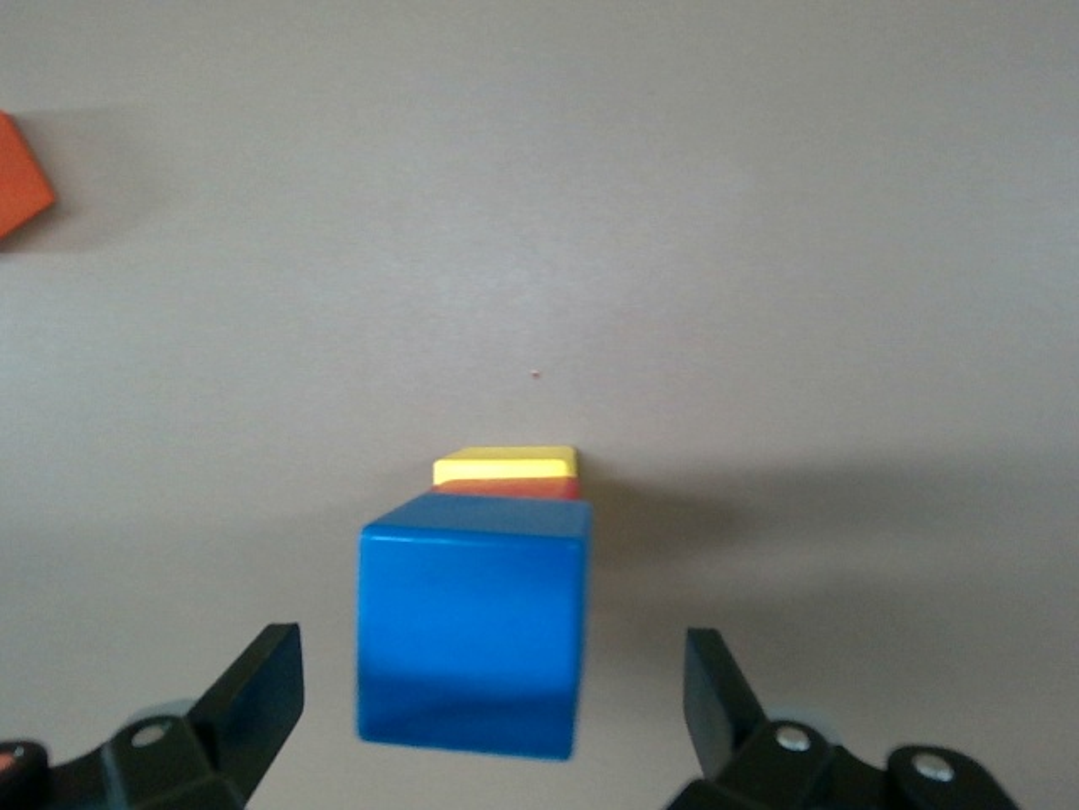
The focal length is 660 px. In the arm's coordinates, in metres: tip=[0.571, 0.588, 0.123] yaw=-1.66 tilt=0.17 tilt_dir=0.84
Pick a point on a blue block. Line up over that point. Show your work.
Blue block: at (476, 618)
Where the gripper would land: (500, 645)
Offset right in the image ≈ 0.000 m
Offset up in the image ≈ 0.015 m
Image right, in the arm's axes = (cos(yaw), sin(yaw)) = (cos(-1.66), sin(-1.66)) = (-0.089, -0.996)
Image up, in the arm's axes = (-sin(yaw), cos(yaw)) = (0.996, -0.089)
Move = offset right × image right + offset up × image up = 0.000 × (-0.089, -0.996) + 0.015 × (0.996, -0.089) = (0.015, -0.001) m
Target = tip + move = (0.571, 0.588) + (0.015, -0.001) = (0.586, 0.587) m
Length of the move = √(0.015² + (-0.001)²) = 0.015 m
Lined up already (within 0.02 m)? 0.015 < 0.02, so yes
